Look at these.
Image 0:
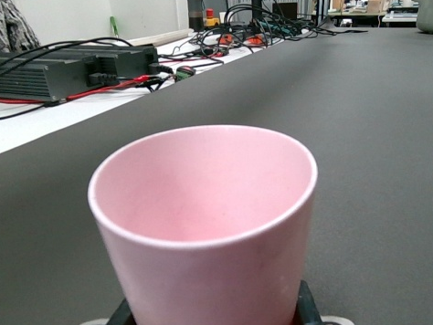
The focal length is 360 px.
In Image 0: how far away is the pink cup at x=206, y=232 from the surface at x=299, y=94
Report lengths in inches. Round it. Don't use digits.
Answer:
Sixteen inches.
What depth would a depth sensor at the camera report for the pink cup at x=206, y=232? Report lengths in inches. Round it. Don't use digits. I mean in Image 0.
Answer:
Six inches.
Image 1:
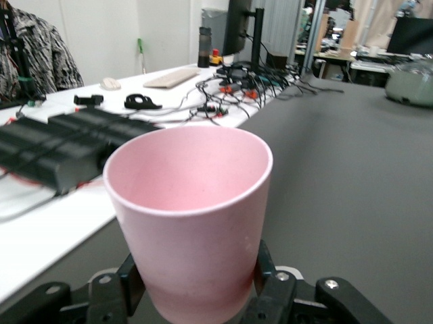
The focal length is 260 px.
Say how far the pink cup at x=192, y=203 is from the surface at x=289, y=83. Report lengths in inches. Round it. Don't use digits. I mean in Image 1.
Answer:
Fifty inches.
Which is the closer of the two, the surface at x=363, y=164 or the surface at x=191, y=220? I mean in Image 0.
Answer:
The surface at x=191, y=220.
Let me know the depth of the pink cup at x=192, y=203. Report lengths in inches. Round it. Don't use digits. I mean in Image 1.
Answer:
Six inches.
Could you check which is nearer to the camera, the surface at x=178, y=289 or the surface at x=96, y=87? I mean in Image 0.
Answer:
The surface at x=178, y=289.
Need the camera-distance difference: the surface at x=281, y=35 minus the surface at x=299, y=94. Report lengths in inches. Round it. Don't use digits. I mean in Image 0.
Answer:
Thirty-two inches.
